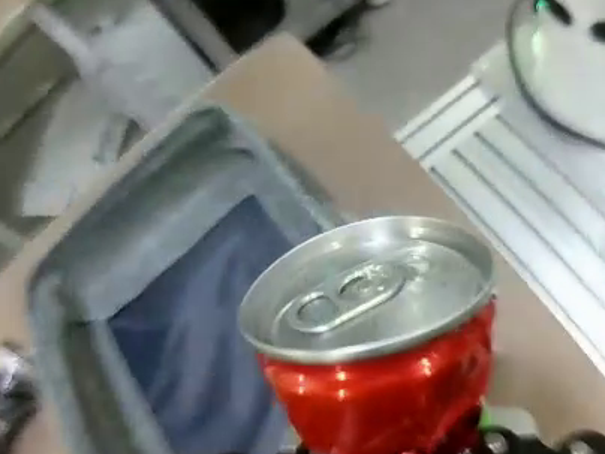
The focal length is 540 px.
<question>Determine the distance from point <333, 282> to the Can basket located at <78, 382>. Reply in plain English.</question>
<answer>About 12.5 inches, straight-line.</answer>
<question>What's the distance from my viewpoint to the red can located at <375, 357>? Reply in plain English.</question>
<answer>3.4 inches from the camera.</answer>
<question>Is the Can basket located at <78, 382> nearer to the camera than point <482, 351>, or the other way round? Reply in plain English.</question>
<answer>Closer: point <482, 351></answer>
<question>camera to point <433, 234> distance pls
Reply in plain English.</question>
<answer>Depth: 4.5 inches.</answer>
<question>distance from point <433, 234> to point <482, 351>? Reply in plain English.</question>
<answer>About 1.2 inches, straight-line.</answer>
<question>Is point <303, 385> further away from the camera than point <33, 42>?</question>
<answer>No</answer>
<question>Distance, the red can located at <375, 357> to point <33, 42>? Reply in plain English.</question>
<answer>Around 118.4 inches.</answer>
